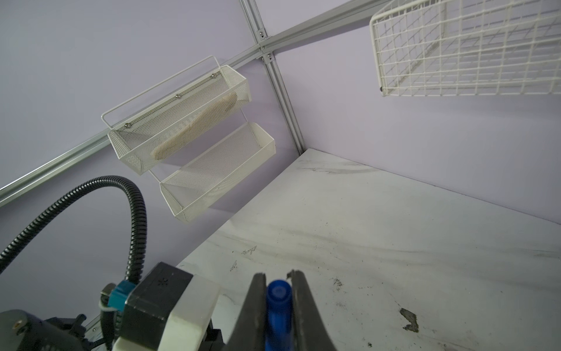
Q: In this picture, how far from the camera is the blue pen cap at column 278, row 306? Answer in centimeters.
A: Around 7.4 centimeters
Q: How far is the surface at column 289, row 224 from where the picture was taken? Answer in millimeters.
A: Around 556 millimeters
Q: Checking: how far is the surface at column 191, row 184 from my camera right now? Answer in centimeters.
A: Around 59.5 centimeters
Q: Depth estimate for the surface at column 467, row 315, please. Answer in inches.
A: Around 11.3 inches
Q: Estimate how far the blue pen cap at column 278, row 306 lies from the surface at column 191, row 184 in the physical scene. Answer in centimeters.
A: Around 58.1 centimeters
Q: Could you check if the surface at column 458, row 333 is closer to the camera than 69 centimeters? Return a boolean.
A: True
